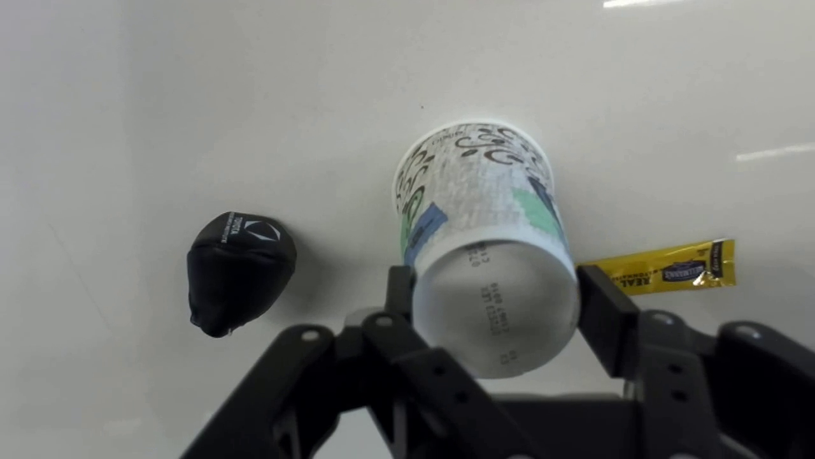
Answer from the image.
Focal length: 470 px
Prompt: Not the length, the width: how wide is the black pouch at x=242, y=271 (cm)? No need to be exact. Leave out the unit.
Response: 5

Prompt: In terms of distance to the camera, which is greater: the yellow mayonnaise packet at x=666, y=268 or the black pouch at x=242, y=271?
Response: yellow mayonnaise packet

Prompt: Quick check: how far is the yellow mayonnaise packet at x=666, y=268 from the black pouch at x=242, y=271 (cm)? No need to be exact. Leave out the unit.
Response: 24

